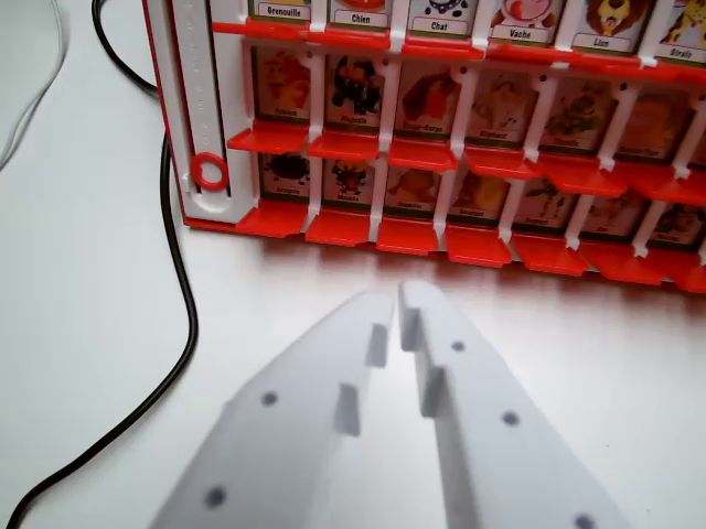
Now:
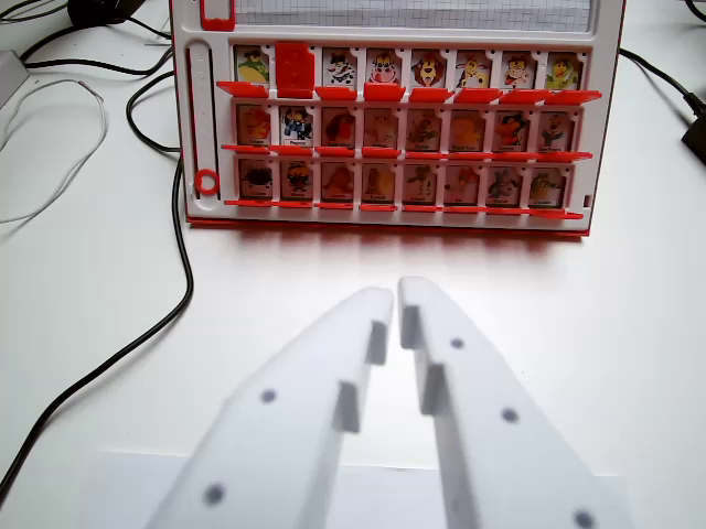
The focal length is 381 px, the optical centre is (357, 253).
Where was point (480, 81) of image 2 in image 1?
[704, 37]
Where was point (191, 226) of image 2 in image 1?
[190, 228]
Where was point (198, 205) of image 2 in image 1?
[198, 203]
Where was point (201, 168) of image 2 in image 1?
[199, 149]
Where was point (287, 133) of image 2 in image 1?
[337, 102]
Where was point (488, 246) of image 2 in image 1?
[627, 299]
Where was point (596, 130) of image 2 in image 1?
out of view
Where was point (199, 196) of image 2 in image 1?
[199, 190]
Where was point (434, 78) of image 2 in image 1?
[622, 21]
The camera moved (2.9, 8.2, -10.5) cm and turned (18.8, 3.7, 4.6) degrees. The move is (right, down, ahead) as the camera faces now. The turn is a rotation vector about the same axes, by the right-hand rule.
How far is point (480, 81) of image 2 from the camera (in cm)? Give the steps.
In image 1: (704, 37)
Lens distortion: too large to triangulate
Depth by eye ≈ 27.3 cm
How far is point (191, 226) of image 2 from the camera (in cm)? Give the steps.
In image 1: (190, 228)
Lens distortion: small
Without the rotation = (190, 228) rotated by (-18.8, -3.7, -4.6) degrees = (156, 372)
Parallax in y = 372 − 226 = 146 px
Pixels from centre = 372 − 253 = 119 px
Depth = (focal length × move down − pixels from centre × move ahead) ÷ parallax = (381 × 8.2 − 119 × (-10.5)) ÷ 146 = (3124.2 − (-1249.5)) ÷ 146 = 4373.7 ÷ 146 = 30.0 cm
